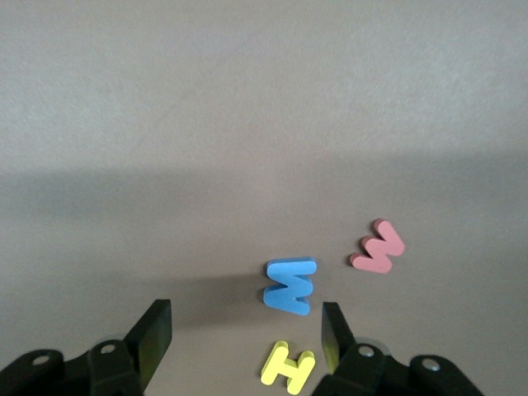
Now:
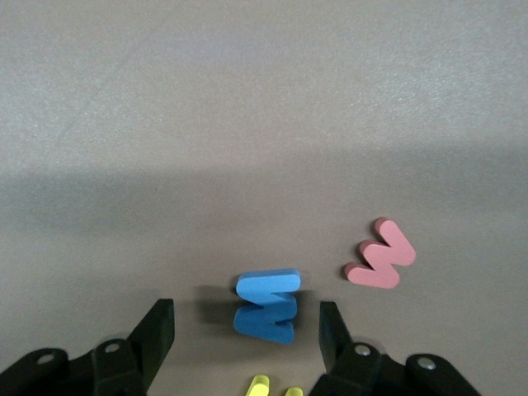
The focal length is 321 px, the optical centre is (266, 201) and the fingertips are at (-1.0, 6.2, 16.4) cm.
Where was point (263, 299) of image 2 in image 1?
[287, 280]
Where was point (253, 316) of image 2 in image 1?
[279, 293]
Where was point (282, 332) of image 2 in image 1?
[300, 306]
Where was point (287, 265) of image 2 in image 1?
[306, 254]
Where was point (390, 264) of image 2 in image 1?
[385, 254]
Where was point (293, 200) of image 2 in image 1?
[306, 201]
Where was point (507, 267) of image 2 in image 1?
[473, 258]
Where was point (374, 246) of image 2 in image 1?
[373, 240]
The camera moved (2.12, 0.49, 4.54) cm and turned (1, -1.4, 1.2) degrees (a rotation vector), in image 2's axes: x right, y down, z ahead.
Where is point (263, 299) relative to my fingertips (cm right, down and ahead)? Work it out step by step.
Match in image 1: (287, 280)
Lens distortion: small
Corrected for the turn = (287, 280) rotated by (-1, 1.4, -1.2) degrees = (297, 286)
Parallax in x = 297 - 263 = 34 px
Pixels from centre = 297 - 266 = 31 px
Depth = (focal length * move right - pixels from centre * move ahead) / parallax = (321 * 2.12 - 31 * 4.54) / 34 = (680.52 - 140.74) / 34 = 539.78 / 34 = 15.9 cm
Right of the camera = (x - centre x) * depth / focal length = (263 - 266) * 15.9 / 321 = -0.1 cm
Down from the camera = (y - centre y) * depth / focal length = (299 - 201) * 15.9 / 321 = 4.9 cm
Offset = (right, down, depth) - fingertips = (-0.1, 4.9, 15.9) - (-1.0, 6.2, 16.4) = (0.9, -1.3, -0.5) cm
Between the fingers? maybe
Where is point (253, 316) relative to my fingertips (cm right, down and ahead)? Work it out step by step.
Match in image 1: (279, 293)
Lens distortion: small
Corrected for the turn = (279, 293) rotated by (-1, 1.4, -1.2) degrees = (289, 299)
Parallax in x = 289 - 253 = 36 px
Pixels from centre = 289 - 266 = 23 px
Depth = (focal length * move right - pixels from centre * move ahead) / parallax = (321 * 2.12 - 23 * 4.54) / 36 = (680.52 - 104.42) / 36 = 576.1 / 36 = 16.0 cm
Right of the camera = (x - centre x) * depth / focal length = (253 - 266) * 16.0 / 321 = -0.6 cm
Down from the camera = (y - centre y) * depth / focal length = (316 - 201) * 16.0 / 321 = 5.7 cm
Offset = (right, down, depth) - fingertips = (-0.6, 5.7, 16.0) - (-1.0, 6.2, 16.4) = (0.4, -0.5, -0.4) cm
Between the fingers? yes
